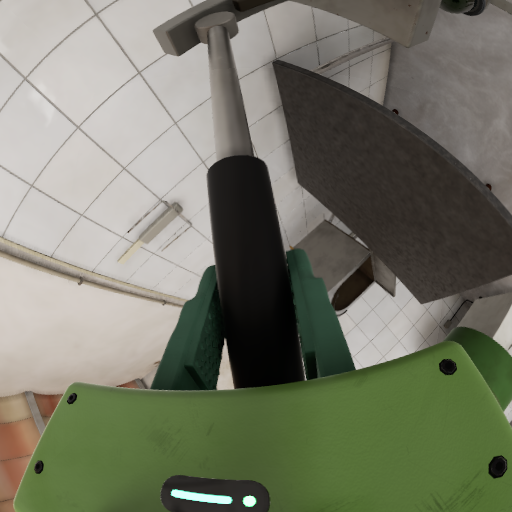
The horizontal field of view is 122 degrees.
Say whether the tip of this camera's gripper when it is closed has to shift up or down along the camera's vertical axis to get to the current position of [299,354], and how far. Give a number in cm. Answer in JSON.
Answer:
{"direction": "down", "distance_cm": 3.9}

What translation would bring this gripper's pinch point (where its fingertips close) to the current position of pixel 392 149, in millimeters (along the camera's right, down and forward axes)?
(351, -279, 360)

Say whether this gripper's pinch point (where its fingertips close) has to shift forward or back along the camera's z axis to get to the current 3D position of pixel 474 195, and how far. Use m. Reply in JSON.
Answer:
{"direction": "forward", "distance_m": 0.210}

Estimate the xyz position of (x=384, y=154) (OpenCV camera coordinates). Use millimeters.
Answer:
(350, -277, 548)

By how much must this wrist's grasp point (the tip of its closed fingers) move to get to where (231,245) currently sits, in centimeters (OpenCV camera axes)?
(-1.2, -0.9, -4.4)

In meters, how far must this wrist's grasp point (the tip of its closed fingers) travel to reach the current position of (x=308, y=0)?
0.44

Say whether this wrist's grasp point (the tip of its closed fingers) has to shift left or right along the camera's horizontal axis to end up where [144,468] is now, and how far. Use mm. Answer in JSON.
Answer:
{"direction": "left", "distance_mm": 23}

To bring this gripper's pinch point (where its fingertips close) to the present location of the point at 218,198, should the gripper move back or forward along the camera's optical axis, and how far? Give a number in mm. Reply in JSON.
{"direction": "back", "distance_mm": 37}

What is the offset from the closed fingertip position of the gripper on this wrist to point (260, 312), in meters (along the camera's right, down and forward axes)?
(0.001, 0.018, -0.052)

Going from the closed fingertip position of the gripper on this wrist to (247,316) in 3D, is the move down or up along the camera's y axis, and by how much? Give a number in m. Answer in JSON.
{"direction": "down", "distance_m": 0.020}

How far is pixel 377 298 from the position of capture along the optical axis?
6.544 feet

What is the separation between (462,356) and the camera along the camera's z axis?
0.03 meters

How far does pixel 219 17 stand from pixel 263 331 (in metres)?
0.29

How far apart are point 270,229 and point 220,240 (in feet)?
0.07

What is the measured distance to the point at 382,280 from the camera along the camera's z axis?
57.66 inches

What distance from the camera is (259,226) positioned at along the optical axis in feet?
0.34

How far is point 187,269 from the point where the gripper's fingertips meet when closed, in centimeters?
120.4

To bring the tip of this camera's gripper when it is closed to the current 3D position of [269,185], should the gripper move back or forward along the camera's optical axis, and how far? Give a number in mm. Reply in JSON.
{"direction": "back", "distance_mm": 30}

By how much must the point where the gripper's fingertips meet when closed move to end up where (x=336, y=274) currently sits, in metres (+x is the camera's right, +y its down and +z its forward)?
(0.473, 0.104, 1.208)
